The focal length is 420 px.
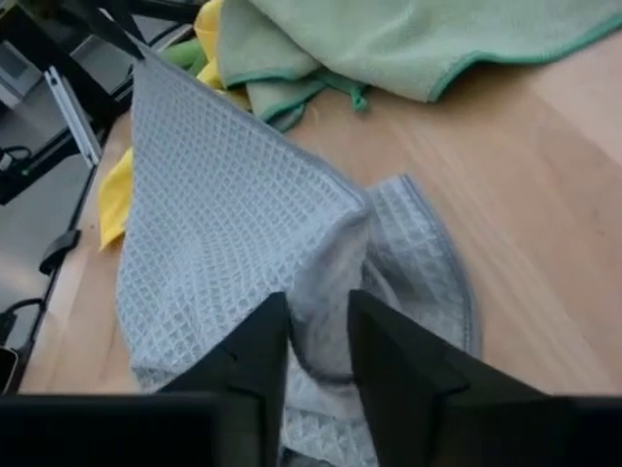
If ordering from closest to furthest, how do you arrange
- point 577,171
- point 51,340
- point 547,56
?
point 577,171 → point 547,56 → point 51,340

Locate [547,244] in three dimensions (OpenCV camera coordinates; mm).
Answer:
(95, 5, 179)

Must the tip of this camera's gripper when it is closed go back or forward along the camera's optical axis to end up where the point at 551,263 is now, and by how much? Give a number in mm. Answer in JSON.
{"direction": "forward", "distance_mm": 64}

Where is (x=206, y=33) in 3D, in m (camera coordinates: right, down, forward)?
(-0.118, -0.226, 0.464)

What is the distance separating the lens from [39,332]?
35.9 centimetres

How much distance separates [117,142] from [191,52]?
160 mm

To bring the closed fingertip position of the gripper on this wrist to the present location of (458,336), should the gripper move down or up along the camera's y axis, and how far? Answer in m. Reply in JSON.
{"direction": "down", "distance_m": 0.021}

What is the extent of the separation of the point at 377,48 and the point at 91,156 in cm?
43.5

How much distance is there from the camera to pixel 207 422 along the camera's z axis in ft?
0.113

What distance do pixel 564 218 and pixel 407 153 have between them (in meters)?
0.095

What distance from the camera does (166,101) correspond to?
0.266 metres

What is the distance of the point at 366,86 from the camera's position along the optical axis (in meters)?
0.312

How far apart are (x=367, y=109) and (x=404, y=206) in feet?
0.391

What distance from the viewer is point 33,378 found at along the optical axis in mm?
321

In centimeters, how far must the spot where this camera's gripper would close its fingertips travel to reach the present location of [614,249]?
12.5

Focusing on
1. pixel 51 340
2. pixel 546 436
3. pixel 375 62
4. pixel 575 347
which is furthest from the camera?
pixel 51 340

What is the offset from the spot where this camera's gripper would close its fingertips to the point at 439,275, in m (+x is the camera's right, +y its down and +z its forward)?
(0.053, -0.001, 0.072)

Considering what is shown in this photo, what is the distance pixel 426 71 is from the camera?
10.02 inches

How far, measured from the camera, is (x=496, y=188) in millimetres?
207

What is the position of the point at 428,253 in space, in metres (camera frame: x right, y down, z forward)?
(0.050, 0.009, 0.186)

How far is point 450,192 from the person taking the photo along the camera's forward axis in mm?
220

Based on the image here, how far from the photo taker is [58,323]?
1.150 ft

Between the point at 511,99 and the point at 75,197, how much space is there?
0.502 metres

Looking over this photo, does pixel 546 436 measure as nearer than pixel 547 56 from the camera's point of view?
Yes

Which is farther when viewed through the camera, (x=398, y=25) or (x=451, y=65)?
(x=398, y=25)

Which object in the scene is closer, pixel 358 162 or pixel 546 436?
pixel 546 436

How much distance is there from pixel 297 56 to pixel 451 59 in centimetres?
13.1
